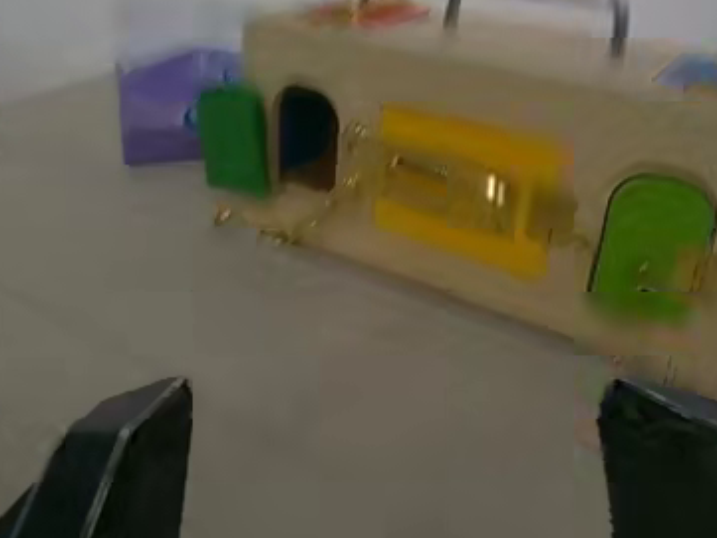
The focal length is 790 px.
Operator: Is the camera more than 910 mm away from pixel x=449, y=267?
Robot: no
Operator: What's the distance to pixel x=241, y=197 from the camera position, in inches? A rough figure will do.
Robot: Maybe 18 in.
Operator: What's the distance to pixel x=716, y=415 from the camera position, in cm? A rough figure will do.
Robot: I'd estimate 8 cm.
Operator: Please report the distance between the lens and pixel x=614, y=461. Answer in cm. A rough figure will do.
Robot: It's roughly 9 cm from the lens.
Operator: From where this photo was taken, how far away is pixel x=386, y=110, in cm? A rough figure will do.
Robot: Depth: 40 cm.
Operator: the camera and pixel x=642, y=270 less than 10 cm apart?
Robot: no
